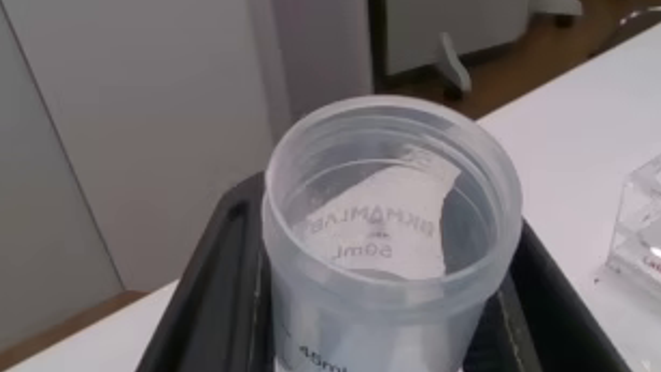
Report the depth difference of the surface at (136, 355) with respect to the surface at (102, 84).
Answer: about -68.5 cm
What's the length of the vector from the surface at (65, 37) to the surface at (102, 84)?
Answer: about 9.1 cm
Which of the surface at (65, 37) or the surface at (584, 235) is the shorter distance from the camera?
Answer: the surface at (584, 235)
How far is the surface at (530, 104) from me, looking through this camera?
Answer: about 60.7 cm
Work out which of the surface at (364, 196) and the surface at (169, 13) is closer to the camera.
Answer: the surface at (364, 196)
